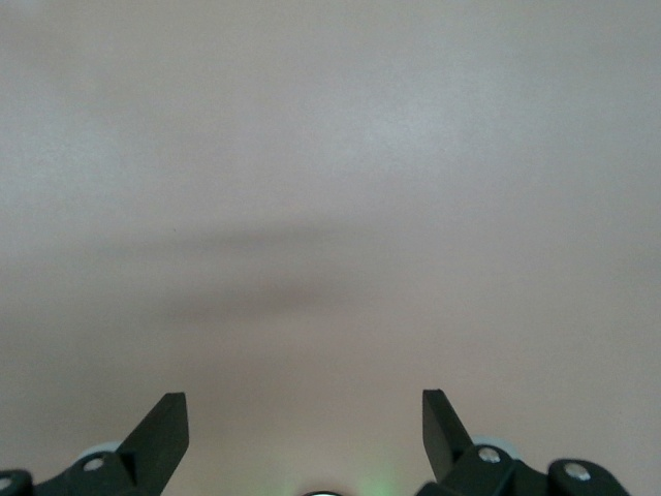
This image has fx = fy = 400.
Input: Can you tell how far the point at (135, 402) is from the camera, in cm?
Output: Around 68.6cm.
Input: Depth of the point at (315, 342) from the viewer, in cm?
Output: 65.9cm.
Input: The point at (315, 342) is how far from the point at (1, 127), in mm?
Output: Just about 585mm.
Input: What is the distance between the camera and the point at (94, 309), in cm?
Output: 65.6cm from the camera.
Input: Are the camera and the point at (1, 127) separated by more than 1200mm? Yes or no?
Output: no
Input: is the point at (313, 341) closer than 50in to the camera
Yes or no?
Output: yes
